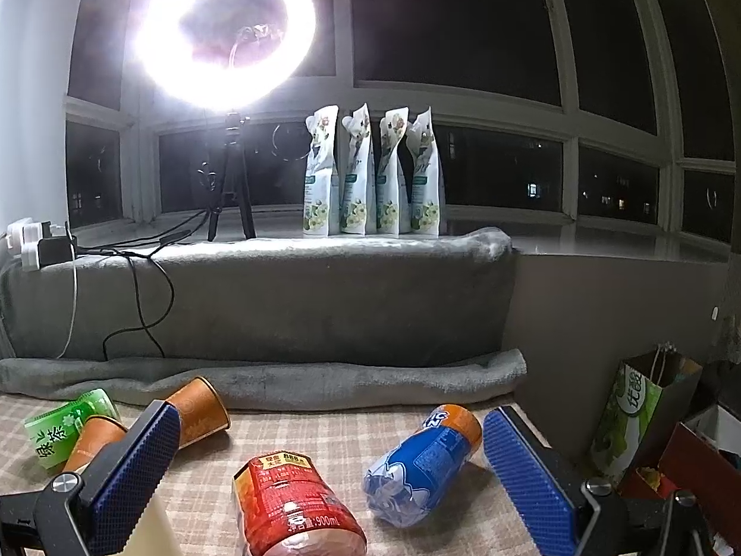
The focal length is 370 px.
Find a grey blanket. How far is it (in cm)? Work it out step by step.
Position in the image: (132, 381)
Opposite edges: (260, 364), (261, 409)
Apparent size = sqrt((261 - 260)^2 + (409 - 364)^2) = 45 px
Actual size ≈ 5.9 cm
Depth = focal length * actual size / apparent size = 370 * 5.9 / 45 = 48.5 cm
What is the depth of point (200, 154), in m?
1.159
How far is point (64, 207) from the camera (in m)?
0.702
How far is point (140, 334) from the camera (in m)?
0.478
